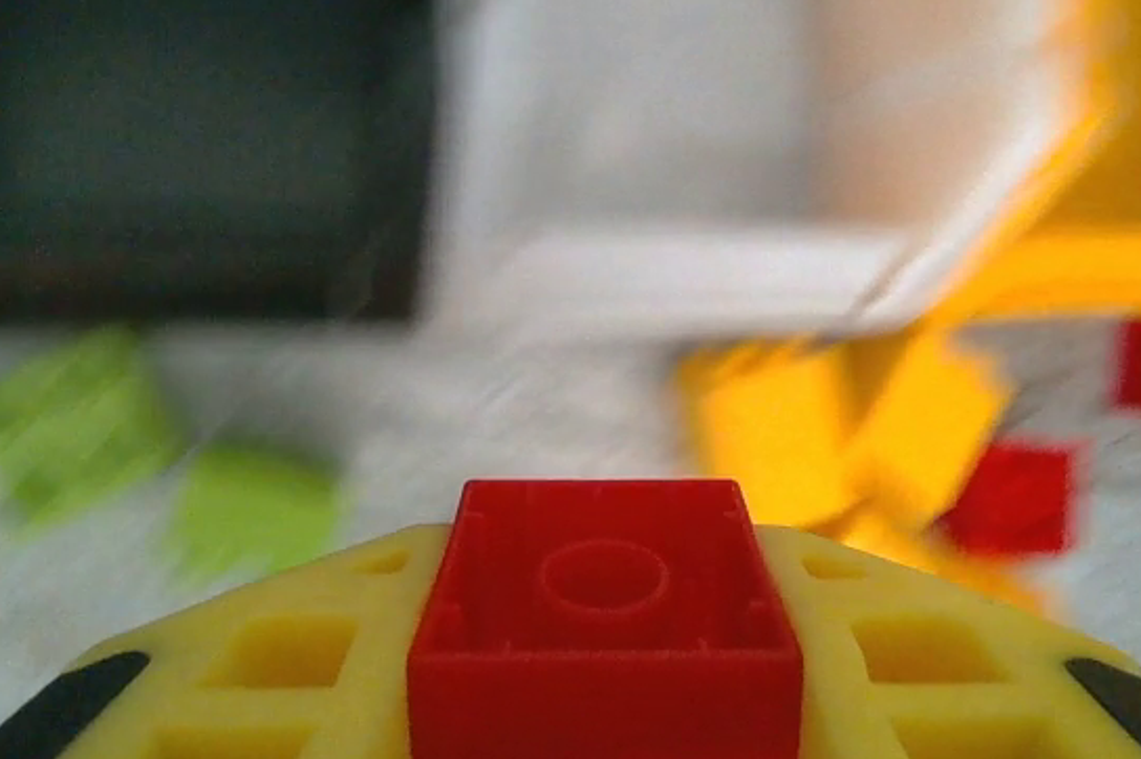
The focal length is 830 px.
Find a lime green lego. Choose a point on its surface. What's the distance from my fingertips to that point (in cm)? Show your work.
Where the fingertips would meet: at (602, 574), depth ≈ 9.3 cm
Lime green lego: at (74, 426), depth ≈ 16.2 cm
Forward = object depth - fingertip depth = 16.2 - 9.3 = 6.9 cm
Right of the fingertips ≈ -10.4 cm
Down from the fingertips ≈ -0.3 cm
Straight-line distance = sqrt(forward^2 + right^2 + down^2) = sqrt(6.9^2 + (-10.4)^2 + (-0.3)^2) = 12.5 cm
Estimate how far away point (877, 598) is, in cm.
6.9
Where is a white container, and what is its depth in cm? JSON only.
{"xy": [760, 76], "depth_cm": 23.1}
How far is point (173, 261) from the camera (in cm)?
14.9
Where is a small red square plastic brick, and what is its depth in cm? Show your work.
Position in the image: (607, 625)
Edges: (420, 623), (789, 623)
Apparent span = 789 - 420 = 369 px
Physical span ≈ 2.7 cm
Depth = focal length * physical span / apparent span = 830 * 2.7 / 369 = 6.1 cm
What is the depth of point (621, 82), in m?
0.218
